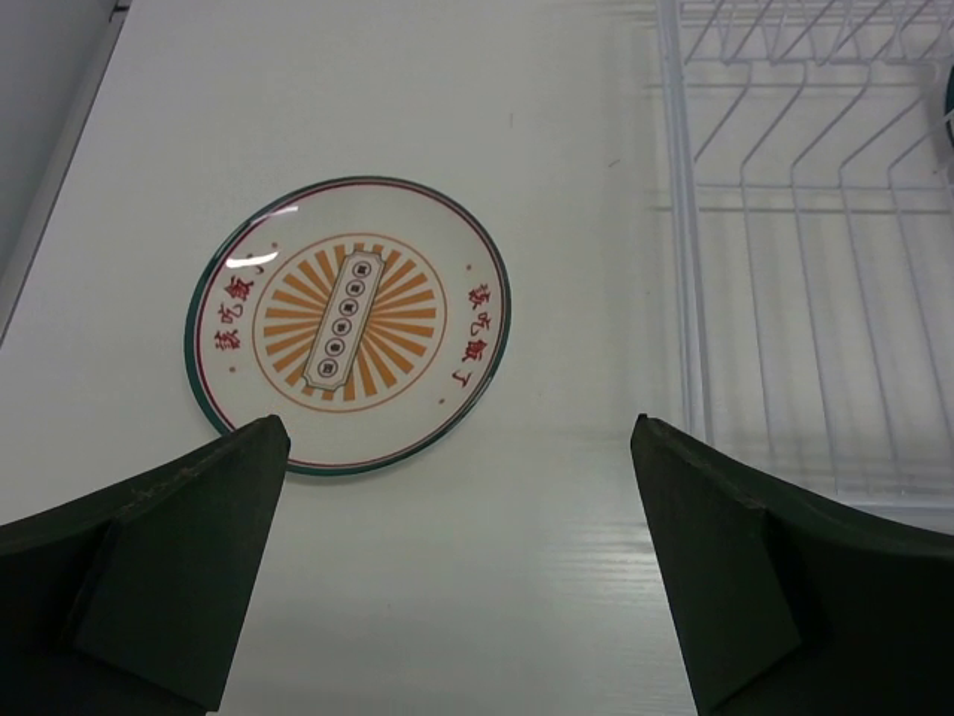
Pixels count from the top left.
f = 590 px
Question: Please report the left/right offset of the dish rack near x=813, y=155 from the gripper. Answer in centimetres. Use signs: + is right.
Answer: 23.7

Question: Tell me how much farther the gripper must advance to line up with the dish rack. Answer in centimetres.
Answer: 27.9

